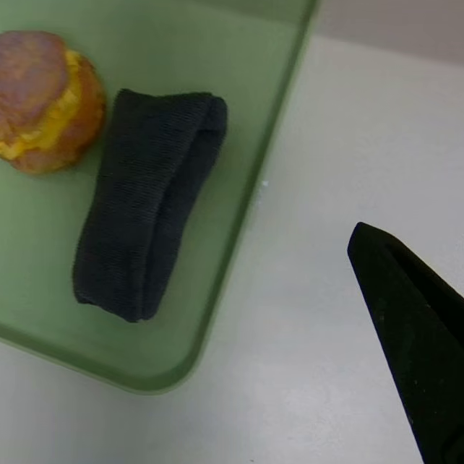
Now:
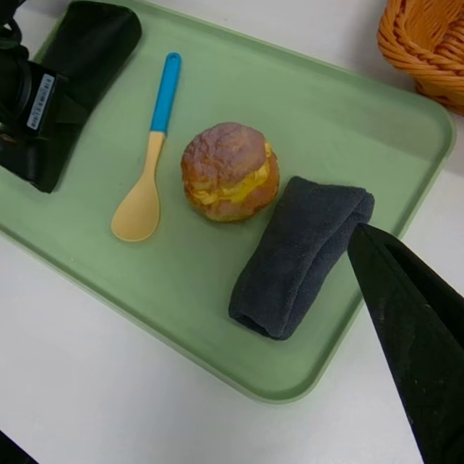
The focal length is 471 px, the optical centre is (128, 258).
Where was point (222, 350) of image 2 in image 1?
[86, 339]
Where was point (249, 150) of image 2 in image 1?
[42, 70]
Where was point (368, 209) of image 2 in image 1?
[221, 120]
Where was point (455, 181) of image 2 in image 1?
[331, 47]
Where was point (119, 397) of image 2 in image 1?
out of view
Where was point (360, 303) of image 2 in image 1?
[237, 244]
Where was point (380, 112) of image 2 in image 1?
out of view
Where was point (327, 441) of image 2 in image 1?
[228, 419]
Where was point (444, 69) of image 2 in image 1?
out of view
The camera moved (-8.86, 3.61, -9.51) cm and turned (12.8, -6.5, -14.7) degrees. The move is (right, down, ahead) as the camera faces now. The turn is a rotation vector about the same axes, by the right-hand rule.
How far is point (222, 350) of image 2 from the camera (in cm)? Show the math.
In image 1: (86, 339)
Lens distortion: small
With the camera's turn undone = (86, 339) rotated by (-12.8, 6.5, 14.7) degrees = (104, 444)
Parallax in x = 104 - 222 = -118 px
Pixels from centre = 104 - 128 = -24 px
Depth = (focal length * move right - pixels from centre * move ahead) / parallax = (471 * (-8.86) - (-24) * (-9.51)) / (-118) = (-4173.06 - 228.24) / (-118) = -4401.3 / (-118) = 37.3 cm
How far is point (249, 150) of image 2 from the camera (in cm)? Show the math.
In image 1: (42, 70)
Lens distortion: small
With the camera's turn undone = (42, 70) rotated by (-12.8, 6.5, 14.7) degrees = (133, 176)
Parallax in x = 133 - 249 = -116 px
Pixels from centre = 133 - 128 = 5 px
Depth = (focal length * move right - pixels from centre * move ahead) / parallax = (471 * (-8.86) - 5 * (-9.51)) / (-116) = (-4173.06 - (-47.55)) / (-116) = -4125.51 / (-116) = 35.6 cm
